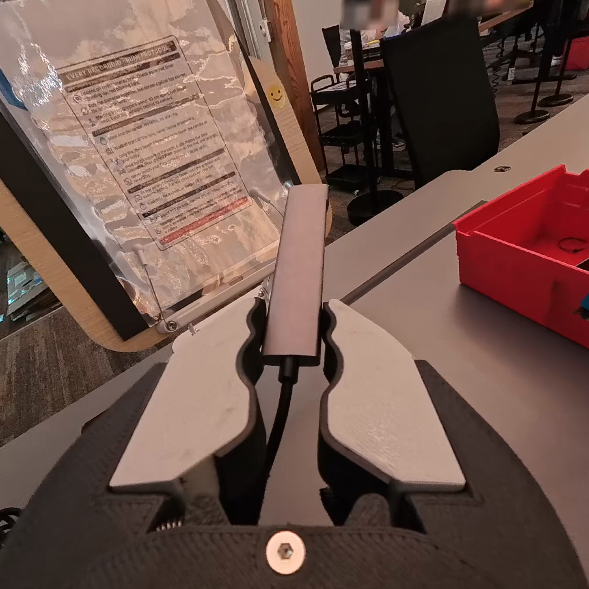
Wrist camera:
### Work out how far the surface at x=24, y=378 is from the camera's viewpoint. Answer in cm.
The camera is 185.6 centimeters from the surface at x=24, y=378.

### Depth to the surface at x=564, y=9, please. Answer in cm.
It's 330.1 centimeters away.

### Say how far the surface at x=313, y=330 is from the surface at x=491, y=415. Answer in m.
Looks like 0.318 meters.

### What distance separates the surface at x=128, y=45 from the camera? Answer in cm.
Looks like 34.4 centimeters.

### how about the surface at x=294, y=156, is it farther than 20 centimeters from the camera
Yes.

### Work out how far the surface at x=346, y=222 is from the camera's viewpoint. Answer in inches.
Maybe 90.6 inches.

